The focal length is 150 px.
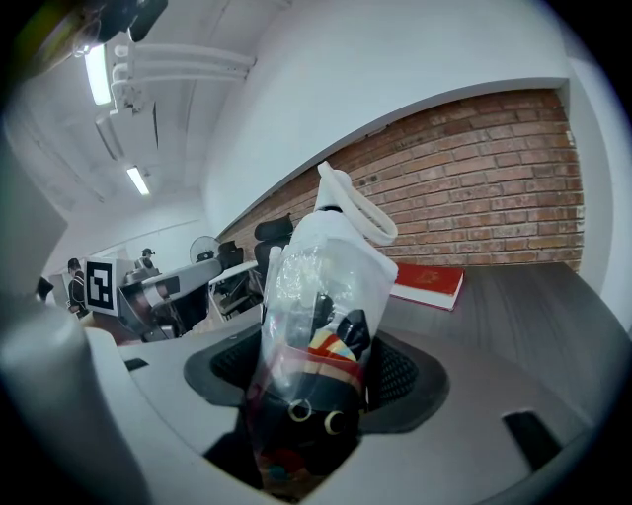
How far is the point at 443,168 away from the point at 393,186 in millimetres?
258

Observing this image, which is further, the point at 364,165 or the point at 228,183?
the point at 228,183

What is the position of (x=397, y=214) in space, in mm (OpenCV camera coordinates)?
(432, -192, 711)

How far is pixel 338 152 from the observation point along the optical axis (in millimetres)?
814

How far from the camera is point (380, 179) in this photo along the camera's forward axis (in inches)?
27.94

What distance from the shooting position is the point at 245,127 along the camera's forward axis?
119.3 centimetres

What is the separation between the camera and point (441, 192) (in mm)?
530

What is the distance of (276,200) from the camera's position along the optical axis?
1412 millimetres

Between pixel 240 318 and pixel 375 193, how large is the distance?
903 mm

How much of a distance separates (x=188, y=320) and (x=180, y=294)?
0.068m

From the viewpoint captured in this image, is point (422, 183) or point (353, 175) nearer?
point (422, 183)

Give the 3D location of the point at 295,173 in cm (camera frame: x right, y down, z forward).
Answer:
(-13.7, -56.0, 99.5)

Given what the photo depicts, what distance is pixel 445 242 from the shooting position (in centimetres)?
58.0

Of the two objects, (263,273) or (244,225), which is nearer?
(263,273)

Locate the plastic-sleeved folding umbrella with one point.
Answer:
[321, 286]

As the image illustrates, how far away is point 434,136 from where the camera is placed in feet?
1.500

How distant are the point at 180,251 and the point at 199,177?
2105mm

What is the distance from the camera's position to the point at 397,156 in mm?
609
